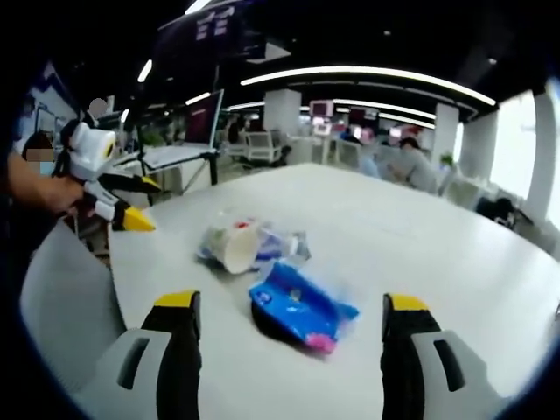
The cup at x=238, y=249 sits 0.3 m from the camera.
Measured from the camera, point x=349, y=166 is 2.2 m away.
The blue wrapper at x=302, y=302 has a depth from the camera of 0.2 m.
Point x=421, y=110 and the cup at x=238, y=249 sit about 6.5 m from each other.
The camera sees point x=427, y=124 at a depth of 4.1 m.
